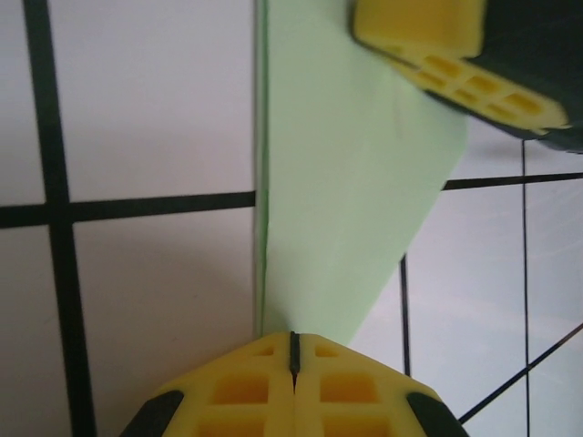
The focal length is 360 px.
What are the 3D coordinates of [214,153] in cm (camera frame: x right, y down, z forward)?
(-1.8, -1.6, 8.5)

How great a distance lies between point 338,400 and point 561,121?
0.089m

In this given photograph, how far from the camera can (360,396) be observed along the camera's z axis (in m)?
0.073

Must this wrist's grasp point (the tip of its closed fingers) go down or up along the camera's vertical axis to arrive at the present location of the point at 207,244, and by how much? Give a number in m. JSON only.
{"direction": "up", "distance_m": 0.029}

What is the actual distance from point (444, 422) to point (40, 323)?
0.236 ft

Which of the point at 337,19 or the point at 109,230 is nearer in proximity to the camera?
the point at 109,230

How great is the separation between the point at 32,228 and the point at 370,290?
0.302ft

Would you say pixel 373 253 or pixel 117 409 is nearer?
pixel 117 409

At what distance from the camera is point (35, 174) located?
0.212ft

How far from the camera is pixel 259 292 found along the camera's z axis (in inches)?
3.65

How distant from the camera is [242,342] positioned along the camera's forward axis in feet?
0.296

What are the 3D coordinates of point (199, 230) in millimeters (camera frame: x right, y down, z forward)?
(-21, 2, 83)

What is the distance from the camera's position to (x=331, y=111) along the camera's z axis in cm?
10.5

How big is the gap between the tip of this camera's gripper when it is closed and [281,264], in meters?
0.023

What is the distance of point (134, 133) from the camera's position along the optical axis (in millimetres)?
74

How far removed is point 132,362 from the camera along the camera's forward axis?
2.96 inches

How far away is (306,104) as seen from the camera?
0.100 meters

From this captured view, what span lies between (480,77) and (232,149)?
0.066 metres

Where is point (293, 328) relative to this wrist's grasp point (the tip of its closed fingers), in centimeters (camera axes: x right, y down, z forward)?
(0.0, -0.5, 0.5)

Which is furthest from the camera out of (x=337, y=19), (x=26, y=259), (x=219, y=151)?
(x=337, y=19)

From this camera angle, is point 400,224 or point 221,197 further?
point 400,224

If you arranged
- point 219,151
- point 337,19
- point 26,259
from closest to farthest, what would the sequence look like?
1. point 26,259
2. point 219,151
3. point 337,19

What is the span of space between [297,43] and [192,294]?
71 mm

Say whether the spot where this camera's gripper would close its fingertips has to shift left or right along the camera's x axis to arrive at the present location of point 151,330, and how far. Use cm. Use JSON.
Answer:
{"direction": "left", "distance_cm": 3.1}

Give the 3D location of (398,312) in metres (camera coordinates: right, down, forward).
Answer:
(0.038, 0.032, 0.125)

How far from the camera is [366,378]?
7.0cm

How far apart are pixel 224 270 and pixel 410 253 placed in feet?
0.236
